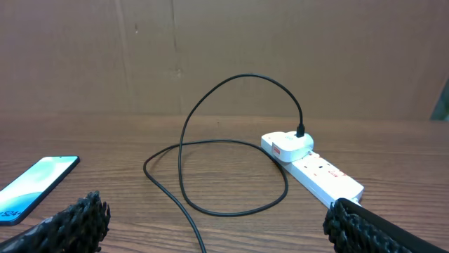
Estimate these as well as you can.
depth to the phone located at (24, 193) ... 356 mm
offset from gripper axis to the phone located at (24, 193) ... left 315 mm, down 174 mm
